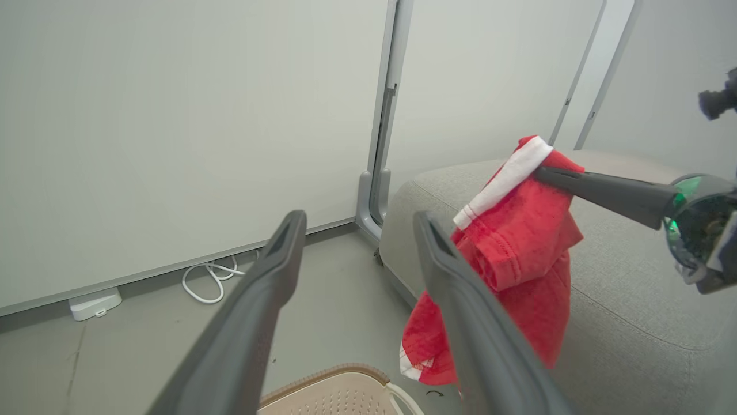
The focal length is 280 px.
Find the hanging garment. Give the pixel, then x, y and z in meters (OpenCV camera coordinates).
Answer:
[519, 248], at (0.105, 0.035, 0.193)

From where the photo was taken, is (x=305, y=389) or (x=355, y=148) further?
(x=355, y=148)

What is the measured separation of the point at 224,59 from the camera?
0.542m

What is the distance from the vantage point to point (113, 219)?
552 mm

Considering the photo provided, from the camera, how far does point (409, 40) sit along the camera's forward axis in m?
0.751

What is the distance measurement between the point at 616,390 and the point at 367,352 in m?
0.429

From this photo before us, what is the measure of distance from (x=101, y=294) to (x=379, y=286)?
0.662 metres

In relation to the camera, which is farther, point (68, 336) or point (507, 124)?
point (507, 124)

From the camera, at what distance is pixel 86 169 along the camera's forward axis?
19.43 inches

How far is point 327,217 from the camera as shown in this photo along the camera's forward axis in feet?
2.862

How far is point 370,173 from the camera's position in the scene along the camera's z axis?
2.927 ft

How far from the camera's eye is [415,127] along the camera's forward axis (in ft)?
2.973

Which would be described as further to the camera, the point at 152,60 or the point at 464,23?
the point at 464,23

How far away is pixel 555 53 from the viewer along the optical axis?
3.749 ft

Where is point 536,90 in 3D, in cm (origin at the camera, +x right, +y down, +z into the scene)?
(72.6, -46.5, 119.0)

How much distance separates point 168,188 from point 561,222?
0.684 m

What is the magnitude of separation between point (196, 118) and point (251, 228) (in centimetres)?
30.4

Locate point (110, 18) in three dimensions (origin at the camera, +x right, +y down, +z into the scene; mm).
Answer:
(-413, -291, 426)
